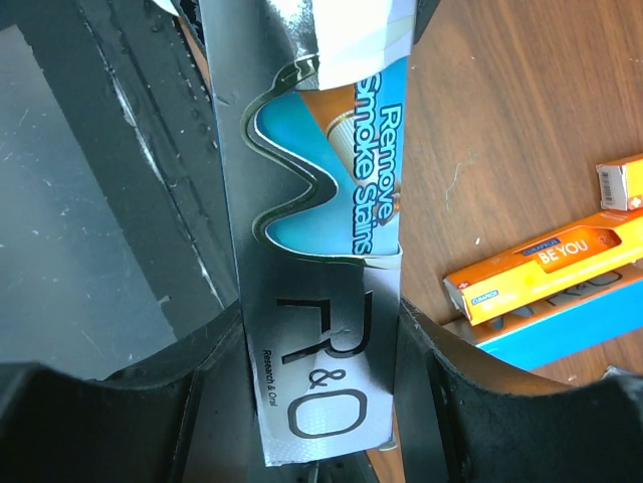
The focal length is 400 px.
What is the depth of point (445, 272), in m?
0.342
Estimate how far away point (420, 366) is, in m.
0.084
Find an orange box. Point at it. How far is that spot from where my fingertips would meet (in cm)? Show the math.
Where the fingertips would meet: pixel (325, 295), depth ≈ 14.9 cm
Orange box: pixel (604, 242), depth ≈ 30.8 cm
Forward = object depth - fingertip depth = 30.8 - 14.9 = 15.9 cm
Right of the fingertips ≈ 21.8 cm
Down from the fingertips ≈ -2.2 cm
Straight-line distance = √(forward² + right² + down²) = √(15.9² + 21.8² + (-2.2)²) = 27.1 cm
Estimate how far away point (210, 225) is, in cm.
32.7
